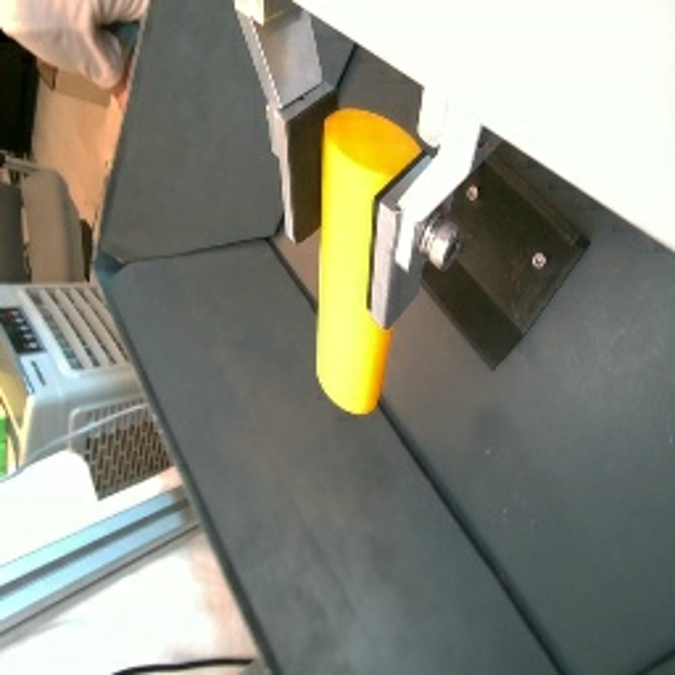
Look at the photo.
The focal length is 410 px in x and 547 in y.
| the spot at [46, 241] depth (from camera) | 173.4 centimetres. |
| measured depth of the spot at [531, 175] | 36.0 centimetres. |
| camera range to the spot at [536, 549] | 37.7 centimetres. |
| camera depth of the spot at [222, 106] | 48.3 centimetres. |
